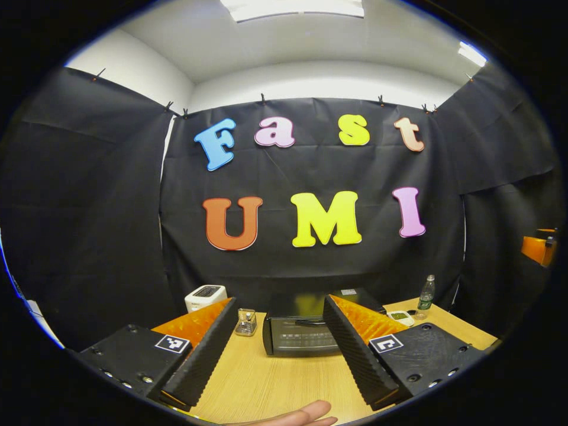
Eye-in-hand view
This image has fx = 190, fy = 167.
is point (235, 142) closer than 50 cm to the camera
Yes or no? No
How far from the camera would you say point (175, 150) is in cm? 97.5 cm
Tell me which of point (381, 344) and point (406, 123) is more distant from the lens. Point (406, 123)
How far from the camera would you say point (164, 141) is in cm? 92.5 cm
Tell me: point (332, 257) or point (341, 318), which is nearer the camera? Point (341, 318)
